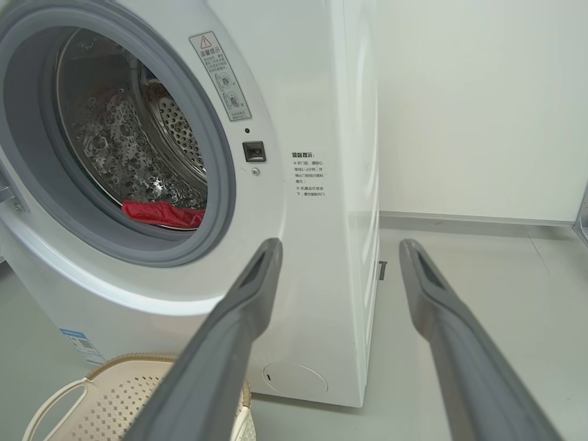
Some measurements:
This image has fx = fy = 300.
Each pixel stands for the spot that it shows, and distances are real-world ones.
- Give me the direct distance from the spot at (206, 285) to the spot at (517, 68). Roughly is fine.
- 75 centimetres
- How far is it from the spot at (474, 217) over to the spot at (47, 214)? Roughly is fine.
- 93 centimetres
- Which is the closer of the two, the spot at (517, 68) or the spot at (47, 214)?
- the spot at (47, 214)
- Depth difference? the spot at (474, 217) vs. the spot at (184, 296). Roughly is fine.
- 36 centimetres
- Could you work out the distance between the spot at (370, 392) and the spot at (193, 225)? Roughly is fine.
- 41 centimetres
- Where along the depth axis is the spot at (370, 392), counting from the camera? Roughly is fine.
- 51 centimetres
